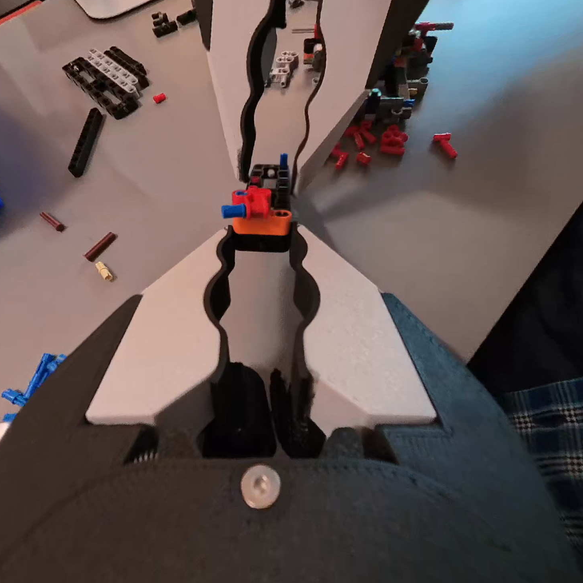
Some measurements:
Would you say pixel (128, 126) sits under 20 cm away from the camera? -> no
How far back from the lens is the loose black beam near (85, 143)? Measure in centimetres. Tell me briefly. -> 23.2 cm from the camera.
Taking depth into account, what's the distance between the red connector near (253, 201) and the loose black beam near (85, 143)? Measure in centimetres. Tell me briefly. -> Estimated: 20.7 cm.
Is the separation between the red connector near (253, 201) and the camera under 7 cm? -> no
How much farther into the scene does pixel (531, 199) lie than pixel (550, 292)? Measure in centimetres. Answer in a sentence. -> Pixel (531, 199) is 2.7 cm farther back.
